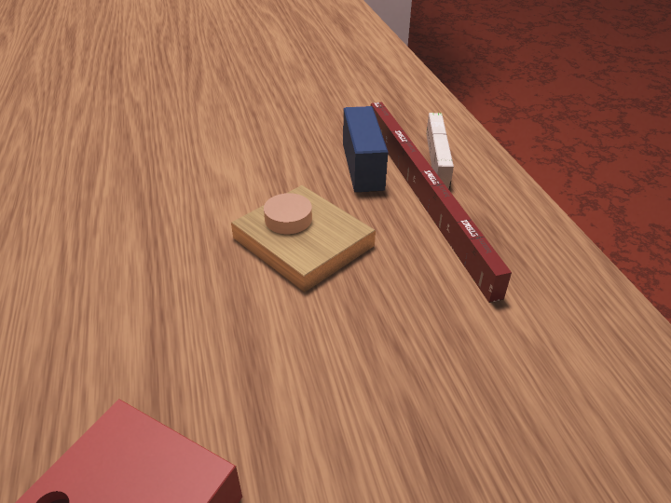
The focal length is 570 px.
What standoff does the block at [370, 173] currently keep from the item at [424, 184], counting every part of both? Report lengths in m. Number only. 0.01
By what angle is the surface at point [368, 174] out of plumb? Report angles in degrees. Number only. 0
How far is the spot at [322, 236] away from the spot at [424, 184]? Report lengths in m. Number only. 0.10
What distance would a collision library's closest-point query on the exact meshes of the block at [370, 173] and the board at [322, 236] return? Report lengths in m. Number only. 0.04
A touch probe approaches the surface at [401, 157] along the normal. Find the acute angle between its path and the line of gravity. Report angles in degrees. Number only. 90
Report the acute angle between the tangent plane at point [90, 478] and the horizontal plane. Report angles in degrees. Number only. 0
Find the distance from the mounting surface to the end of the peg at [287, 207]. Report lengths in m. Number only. 0.01
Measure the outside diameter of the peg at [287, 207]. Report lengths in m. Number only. 0.03
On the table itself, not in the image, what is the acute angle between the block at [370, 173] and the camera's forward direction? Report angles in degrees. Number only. 7
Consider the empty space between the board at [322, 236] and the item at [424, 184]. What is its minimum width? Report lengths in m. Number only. 0.05
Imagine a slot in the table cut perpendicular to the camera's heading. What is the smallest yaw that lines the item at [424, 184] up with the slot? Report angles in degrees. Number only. 74
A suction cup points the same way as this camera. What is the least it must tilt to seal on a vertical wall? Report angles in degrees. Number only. 41
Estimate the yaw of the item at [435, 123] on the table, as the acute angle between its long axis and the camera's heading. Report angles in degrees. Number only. 2
